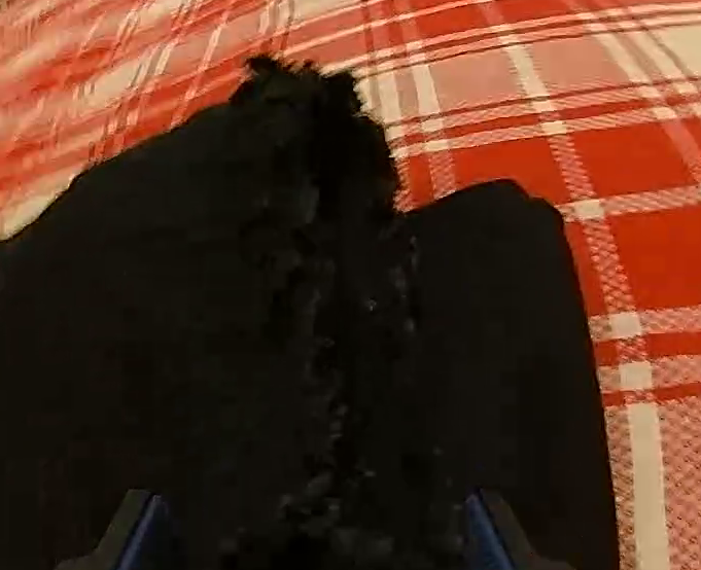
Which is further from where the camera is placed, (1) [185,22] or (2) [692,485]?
(1) [185,22]

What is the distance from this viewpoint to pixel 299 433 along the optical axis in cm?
11.4

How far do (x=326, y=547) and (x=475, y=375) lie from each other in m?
0.052

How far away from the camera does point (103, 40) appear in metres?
0.516

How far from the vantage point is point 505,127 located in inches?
8.15

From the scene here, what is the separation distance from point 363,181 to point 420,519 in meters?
0.078

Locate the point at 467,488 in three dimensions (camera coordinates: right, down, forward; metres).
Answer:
(0.023, 0.039, 0.118)

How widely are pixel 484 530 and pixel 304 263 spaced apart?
65mm

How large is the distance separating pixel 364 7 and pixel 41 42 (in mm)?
477

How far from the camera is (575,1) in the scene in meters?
0.263

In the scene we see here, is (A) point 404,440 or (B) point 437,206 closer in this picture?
(A) point 404,440

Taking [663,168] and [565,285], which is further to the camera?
[663,168]

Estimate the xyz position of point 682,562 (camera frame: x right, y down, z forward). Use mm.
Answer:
(67, 53, 105)

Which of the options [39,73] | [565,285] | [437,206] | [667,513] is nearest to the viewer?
[667,513]

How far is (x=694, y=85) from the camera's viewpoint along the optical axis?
0.194 metres

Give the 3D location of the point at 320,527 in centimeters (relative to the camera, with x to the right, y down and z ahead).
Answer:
(-0.5, 4.0, 10.0)

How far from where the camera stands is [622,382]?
5.28 inches

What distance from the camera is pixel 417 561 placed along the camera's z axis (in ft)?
0.332

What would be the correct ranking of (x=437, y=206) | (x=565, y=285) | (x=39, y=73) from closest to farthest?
(x=565, y=285) < (x=437, y=206) < (x=39, y=73)

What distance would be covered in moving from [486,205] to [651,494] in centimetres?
8.2

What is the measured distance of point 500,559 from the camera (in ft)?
0.289

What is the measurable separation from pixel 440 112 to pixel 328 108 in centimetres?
8.4

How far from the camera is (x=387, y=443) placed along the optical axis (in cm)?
12.2
